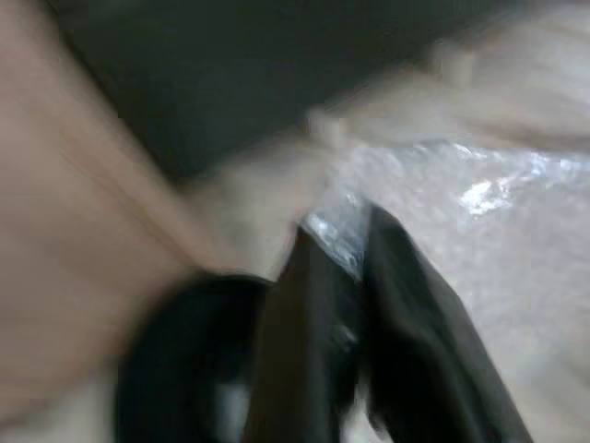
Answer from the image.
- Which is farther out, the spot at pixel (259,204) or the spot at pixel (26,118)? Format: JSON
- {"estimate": "spot at pixel (259,204)"}
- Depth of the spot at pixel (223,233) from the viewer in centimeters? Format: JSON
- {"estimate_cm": 85.2}
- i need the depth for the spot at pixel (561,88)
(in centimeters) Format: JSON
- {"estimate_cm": 90.1}
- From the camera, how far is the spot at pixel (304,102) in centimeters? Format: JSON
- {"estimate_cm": 79.6}
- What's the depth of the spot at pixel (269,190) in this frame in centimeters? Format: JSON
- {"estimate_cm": 87.9}
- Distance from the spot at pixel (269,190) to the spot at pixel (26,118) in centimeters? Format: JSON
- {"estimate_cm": 58.2}
